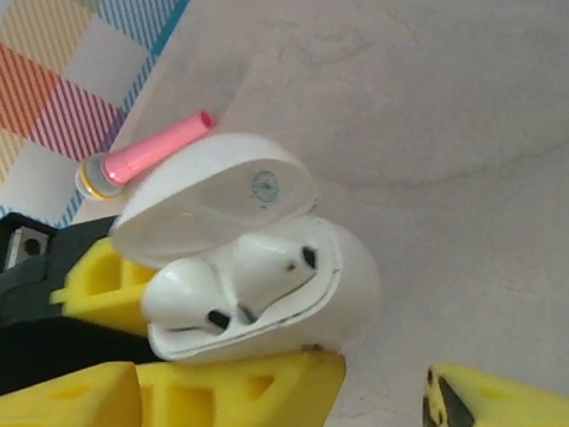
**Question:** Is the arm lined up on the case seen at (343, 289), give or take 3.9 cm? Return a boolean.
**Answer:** True

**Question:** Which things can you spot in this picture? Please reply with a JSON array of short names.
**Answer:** ["white earbud case", "white earbuds", "pink toy microphone", "checkered cloth", "yellow and black gripper", "pale grey surface"]

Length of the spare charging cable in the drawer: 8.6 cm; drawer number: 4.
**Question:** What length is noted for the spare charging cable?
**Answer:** The spare charging cable is noted as 8.6 cm long.

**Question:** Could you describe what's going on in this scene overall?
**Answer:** An open white case with a pair of earbuds inside lies on a pale, marked surface, right beside the yellow parts of a gripper. A small pink object resembling a toy microphone is behind it, and a colourful checkered cloth covers the upper left corner.

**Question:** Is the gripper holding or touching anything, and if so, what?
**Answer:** Apparently touching the open earbud case

